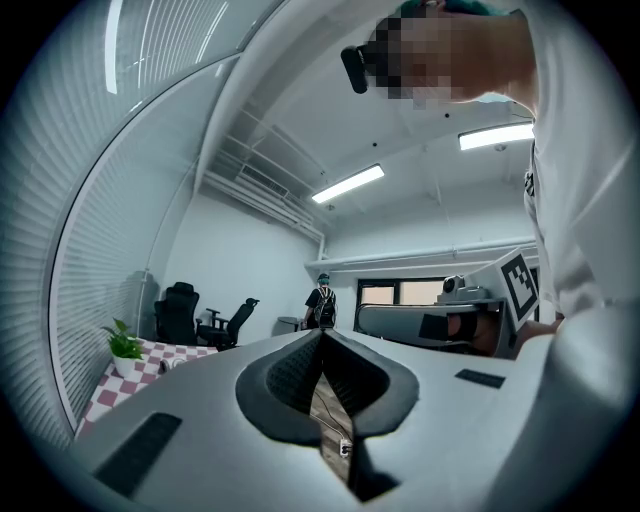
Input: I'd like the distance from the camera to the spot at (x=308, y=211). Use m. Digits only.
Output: 3.4
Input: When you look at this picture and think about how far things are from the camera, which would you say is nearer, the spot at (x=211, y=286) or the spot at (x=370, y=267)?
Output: spot at (x=211, y=286)
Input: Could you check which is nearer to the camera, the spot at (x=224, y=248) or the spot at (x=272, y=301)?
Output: spot at (x=224, y=248)
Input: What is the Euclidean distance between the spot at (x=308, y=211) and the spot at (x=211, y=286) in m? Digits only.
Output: 2.5
